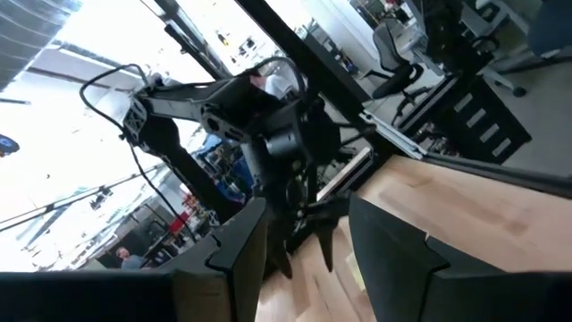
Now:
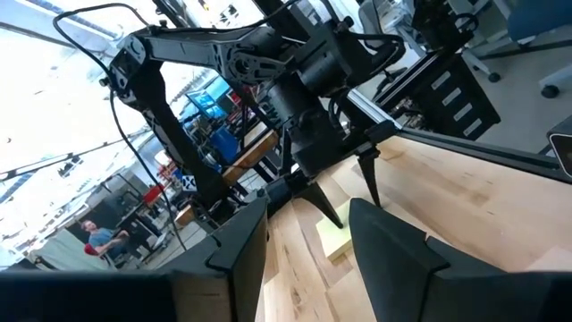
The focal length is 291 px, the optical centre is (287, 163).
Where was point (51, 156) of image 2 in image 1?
[84, 189]
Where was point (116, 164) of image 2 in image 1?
[143, 194]
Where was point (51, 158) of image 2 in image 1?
[84, 192]
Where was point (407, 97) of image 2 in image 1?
[429, 121]
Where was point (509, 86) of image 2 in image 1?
[537, 100]
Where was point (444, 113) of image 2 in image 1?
[470, 134]
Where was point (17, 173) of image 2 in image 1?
[54, 206]
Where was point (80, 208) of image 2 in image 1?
[110, 239]
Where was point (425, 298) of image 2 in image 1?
on the gripper
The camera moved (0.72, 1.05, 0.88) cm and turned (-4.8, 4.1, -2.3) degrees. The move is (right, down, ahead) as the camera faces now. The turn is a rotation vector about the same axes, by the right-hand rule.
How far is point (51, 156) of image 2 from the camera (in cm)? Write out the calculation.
Same point in image 1: (84, 189)
Lens distortion: small
Without the rotation = (84, 189) rotated by (4.8, -4.1, 2.3) degrees = (52, 156)
Shift in x = 52 - 51 = 1 px, too small to triangulate
Depth ≈ 418.3 cm
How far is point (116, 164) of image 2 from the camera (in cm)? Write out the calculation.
Same point in image 1: (143, 194)
Lens distortion: small
Without the rotation = (143, 194) rotated by (4.8, -4.1, 2.3) degrees = (116, 164)
Shift in x = 116 - 116 = 0 px, too small to triangulate
Depth ≈ 481.7 cm
